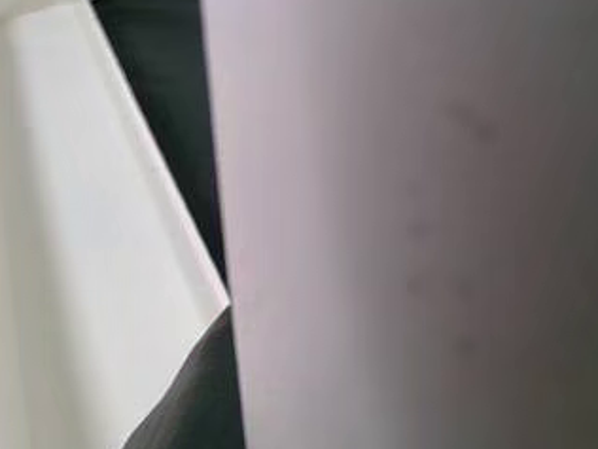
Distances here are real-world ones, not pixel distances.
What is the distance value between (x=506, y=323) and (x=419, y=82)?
1.8cm

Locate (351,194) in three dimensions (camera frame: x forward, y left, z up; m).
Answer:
(0.053, -0.004, 0.002)

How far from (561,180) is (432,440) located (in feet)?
0.07

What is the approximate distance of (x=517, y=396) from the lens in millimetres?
54

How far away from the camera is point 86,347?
0.634ft

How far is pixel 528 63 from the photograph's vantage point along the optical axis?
0.04 m

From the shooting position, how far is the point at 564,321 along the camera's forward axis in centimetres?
5.1

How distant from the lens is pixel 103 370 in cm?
18.6

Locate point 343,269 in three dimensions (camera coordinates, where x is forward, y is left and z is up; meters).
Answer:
(0.055, -0.003, -0.003)

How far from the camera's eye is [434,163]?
0.05 m

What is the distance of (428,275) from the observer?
0.05m

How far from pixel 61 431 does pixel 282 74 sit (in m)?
0.14

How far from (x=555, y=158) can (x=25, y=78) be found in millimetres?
331

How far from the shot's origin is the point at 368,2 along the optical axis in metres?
0.05

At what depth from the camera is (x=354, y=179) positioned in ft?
0.17

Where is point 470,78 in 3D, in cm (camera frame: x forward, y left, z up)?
(4.7, -1.1, 0.9)

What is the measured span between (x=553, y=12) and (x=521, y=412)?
0.03 m

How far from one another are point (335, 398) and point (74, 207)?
20.6 centimetres
